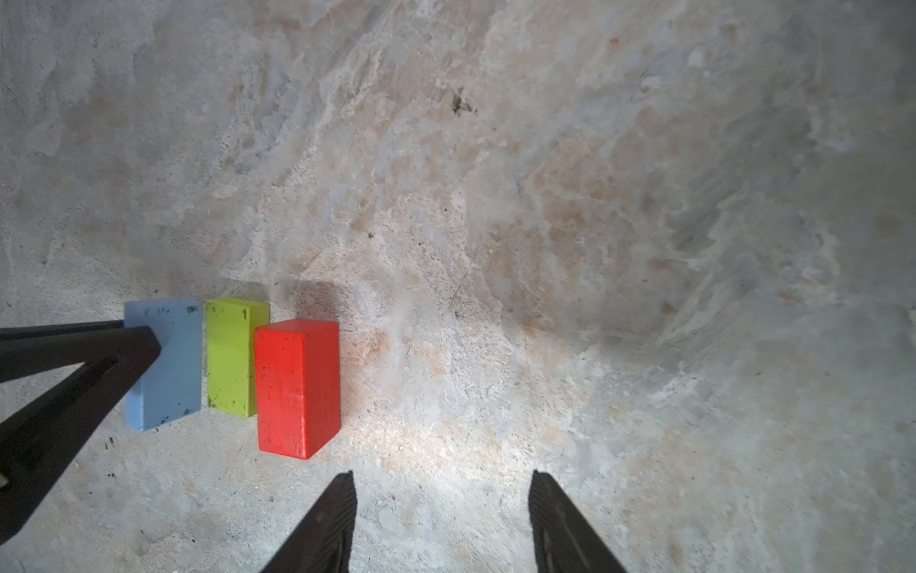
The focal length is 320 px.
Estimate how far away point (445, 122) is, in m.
0.149
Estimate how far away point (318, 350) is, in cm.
16.0
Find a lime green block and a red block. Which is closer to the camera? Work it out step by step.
Lime green block: pixel (230, 358), depth ≈ 17.9 cm
Red block: pixel (298, 386), depth ≈ 15.2 cm
Compare the depths: 15.2 < 17.9
Closer: red block
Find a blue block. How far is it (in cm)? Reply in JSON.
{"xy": [166, 367], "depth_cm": 17.0}
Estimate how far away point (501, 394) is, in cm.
15.7
